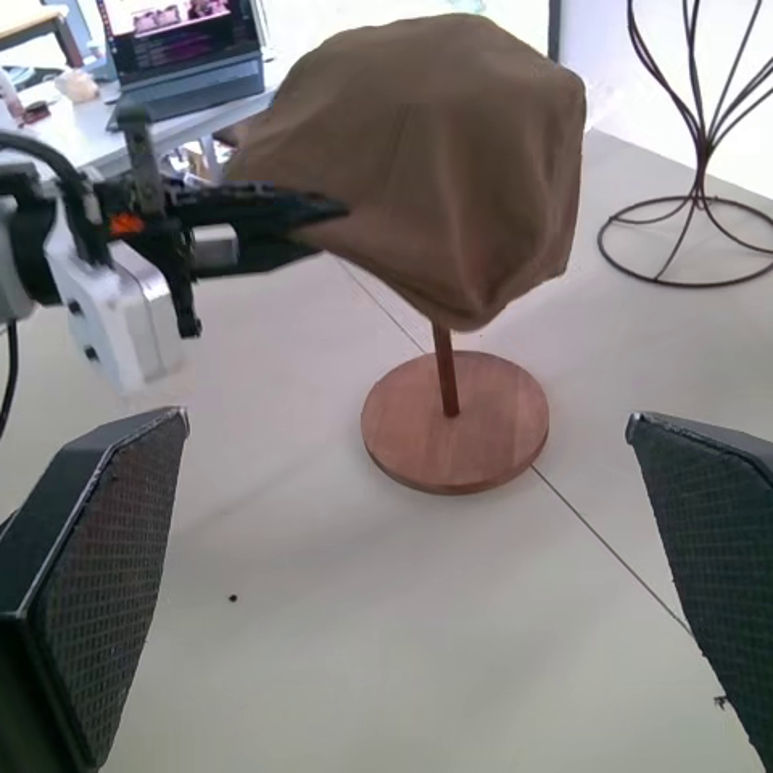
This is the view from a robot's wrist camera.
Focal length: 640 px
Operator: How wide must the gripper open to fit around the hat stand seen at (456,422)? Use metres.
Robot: 0.138 metres.
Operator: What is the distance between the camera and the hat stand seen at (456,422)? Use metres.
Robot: 0.480 metres.
